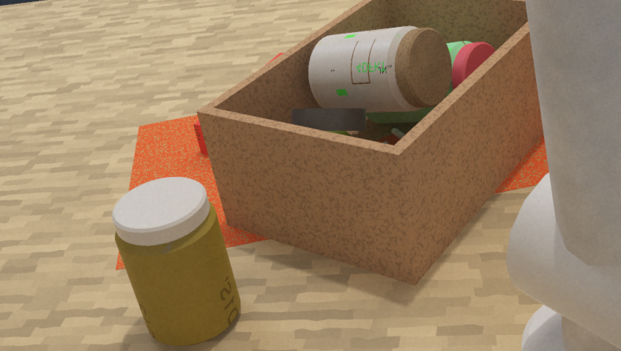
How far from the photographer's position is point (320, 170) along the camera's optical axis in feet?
2.011

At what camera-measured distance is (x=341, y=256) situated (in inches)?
25.71

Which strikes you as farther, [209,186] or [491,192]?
[209,186]

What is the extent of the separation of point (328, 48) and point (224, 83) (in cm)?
30.4

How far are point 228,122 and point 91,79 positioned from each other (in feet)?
1.674

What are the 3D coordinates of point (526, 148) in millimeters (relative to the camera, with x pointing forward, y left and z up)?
(748, -205, 25)

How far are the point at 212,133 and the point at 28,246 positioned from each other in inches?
9.08

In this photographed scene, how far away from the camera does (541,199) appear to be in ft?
1.487

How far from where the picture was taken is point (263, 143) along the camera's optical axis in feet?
2.093

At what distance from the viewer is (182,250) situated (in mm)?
552

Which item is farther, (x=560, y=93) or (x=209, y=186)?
(x=209, y=186)

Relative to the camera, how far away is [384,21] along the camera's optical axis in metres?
0.857

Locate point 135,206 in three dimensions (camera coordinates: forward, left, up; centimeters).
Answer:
(57.0, 12.7, -2.3)

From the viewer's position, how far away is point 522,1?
2.488 feet

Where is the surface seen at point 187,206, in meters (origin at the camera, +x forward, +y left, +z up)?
(0.559, 0.087, -0.022)

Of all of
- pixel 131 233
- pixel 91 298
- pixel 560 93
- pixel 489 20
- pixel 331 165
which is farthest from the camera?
pixel 489 20

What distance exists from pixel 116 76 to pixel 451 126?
0.617 m

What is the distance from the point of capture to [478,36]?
808 millimetres

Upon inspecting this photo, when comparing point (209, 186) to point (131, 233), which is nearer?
point (131, 233)

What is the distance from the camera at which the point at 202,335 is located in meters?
0.591

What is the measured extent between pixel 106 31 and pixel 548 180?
95.1 cm

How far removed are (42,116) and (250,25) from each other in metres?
0.335

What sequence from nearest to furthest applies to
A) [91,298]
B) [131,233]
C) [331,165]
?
[131,233]
[331,165]
[91,298]
